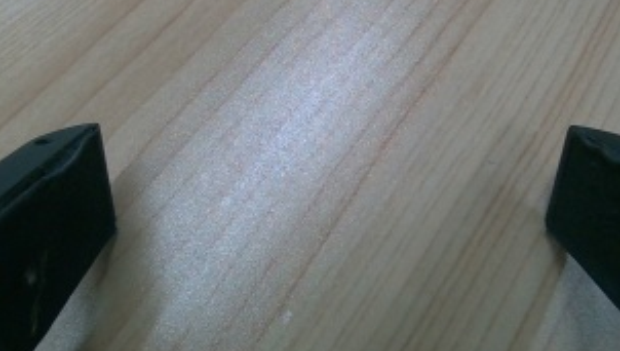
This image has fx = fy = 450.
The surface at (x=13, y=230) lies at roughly 6.0 centimetres from the camera.
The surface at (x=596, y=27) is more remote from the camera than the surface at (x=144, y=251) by 2.2 centimetres.
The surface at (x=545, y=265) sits 9.7 centimetres from the camera.
